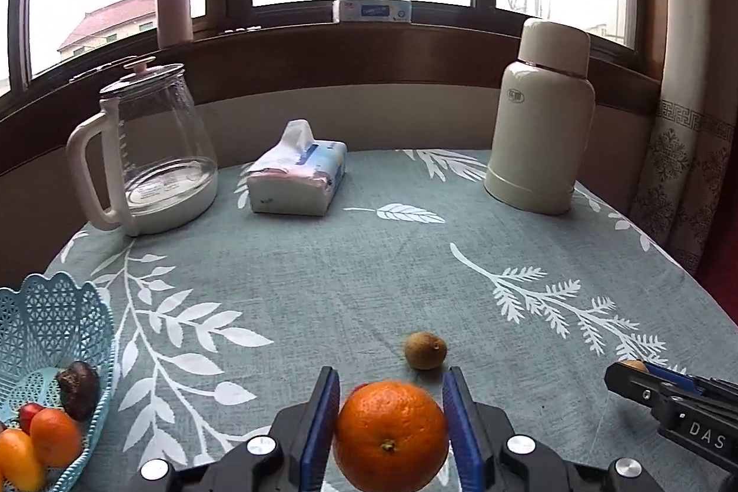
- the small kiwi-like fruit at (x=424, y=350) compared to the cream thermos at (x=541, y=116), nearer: small kiwi-like fruit
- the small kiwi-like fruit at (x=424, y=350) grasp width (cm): 2.9
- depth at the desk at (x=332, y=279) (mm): 306
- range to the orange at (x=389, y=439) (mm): 95
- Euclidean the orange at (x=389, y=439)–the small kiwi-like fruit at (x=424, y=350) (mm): 137
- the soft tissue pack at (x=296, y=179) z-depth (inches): 14.6
